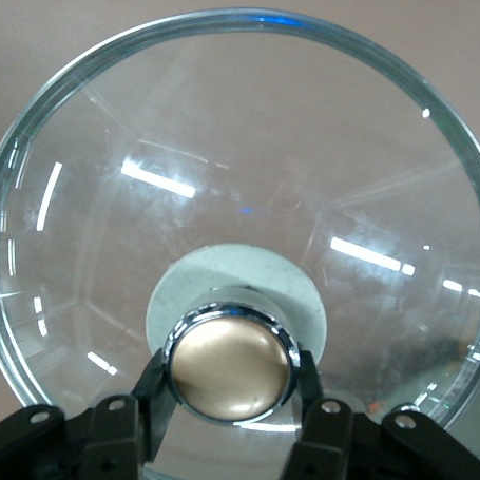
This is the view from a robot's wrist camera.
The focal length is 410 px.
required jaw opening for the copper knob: 4 cm
